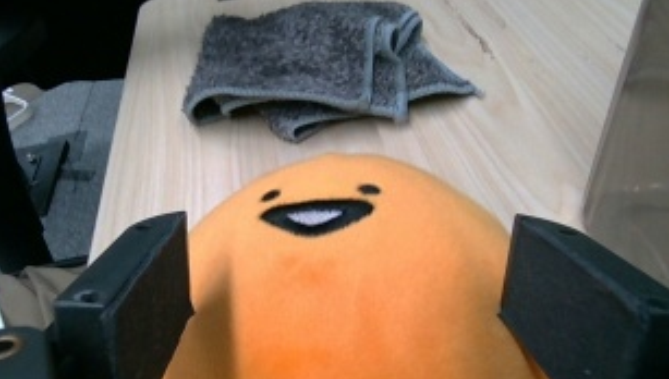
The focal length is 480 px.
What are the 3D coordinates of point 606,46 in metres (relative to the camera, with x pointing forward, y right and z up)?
(0.337, 0.184, 0.096)

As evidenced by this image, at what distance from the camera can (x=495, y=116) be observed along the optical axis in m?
0.294

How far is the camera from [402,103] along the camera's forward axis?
0.285 m

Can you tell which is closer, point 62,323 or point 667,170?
point 62,323

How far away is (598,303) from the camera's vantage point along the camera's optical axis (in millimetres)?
70

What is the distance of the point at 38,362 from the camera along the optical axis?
54 millimetres

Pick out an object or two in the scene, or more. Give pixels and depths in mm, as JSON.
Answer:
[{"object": "plush", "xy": [330, 306], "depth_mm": 83}]

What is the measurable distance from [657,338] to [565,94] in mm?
272

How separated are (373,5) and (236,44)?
10.4 centimetres

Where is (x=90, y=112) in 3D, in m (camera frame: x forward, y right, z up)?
(1.511, -0.804, 0.255)

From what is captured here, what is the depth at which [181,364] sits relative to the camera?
85 mm

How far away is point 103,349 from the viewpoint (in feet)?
0.199

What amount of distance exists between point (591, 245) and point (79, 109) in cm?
171.7

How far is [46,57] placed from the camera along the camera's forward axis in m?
1.197

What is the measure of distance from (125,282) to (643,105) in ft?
0.574

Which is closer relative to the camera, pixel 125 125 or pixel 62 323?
pixel 62 323

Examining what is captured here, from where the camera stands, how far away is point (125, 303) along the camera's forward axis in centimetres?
6.4

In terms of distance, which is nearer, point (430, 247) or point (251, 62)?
point (430, 247)
